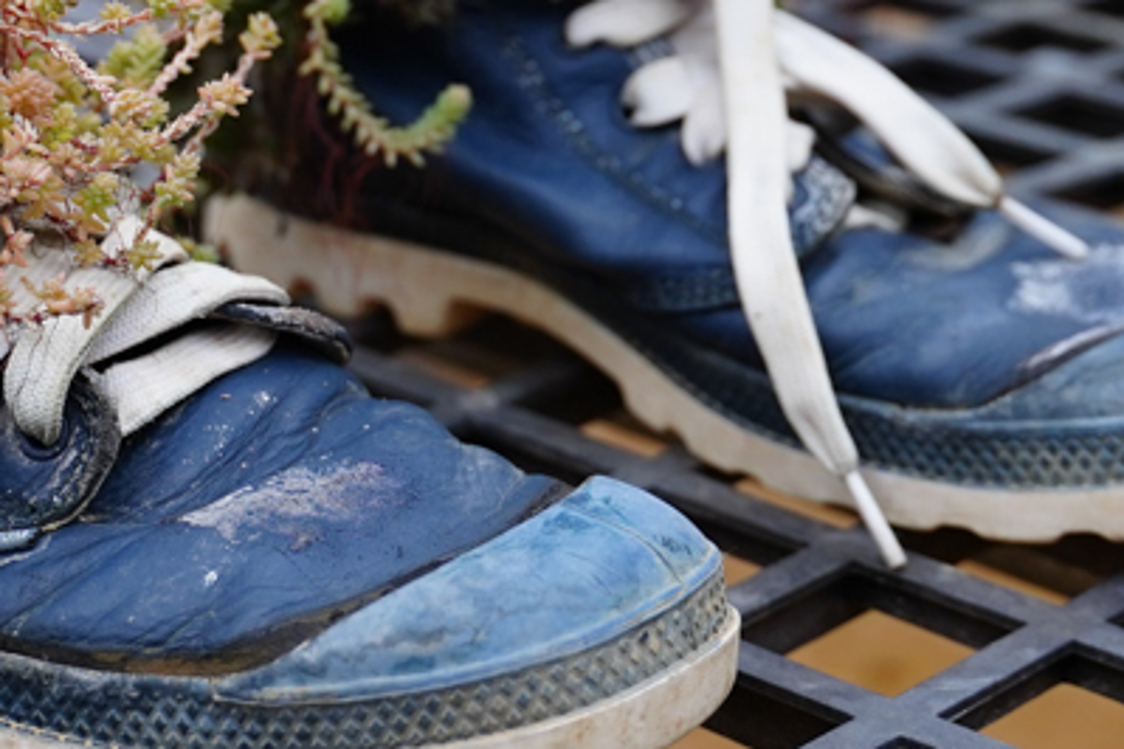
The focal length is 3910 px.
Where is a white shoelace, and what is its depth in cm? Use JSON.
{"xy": [747, 108], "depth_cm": 77.6}
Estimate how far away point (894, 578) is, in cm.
74.9
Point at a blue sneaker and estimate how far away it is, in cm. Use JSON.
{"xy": [57, 516], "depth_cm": 68.5}
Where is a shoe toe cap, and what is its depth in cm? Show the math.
Pixel: (511, 603)
Edges: (223, 694), (708, 542)
Apparent size = √((708 - 223)² + (694 - 542)²) = 508 px
True size ≈ 8.6 cm
Distance from the camera = focal length · true size / apparent size = 3910 · 8.6 / 508 = 66.2 cm
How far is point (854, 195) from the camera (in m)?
0.79
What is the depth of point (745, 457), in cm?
78.5
